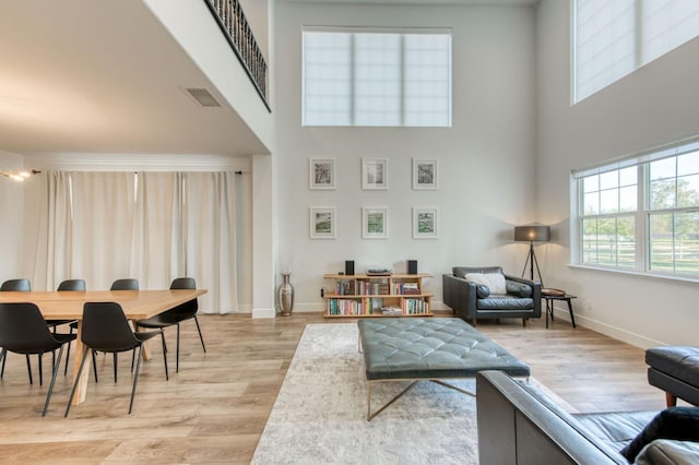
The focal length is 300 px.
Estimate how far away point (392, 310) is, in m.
4.617
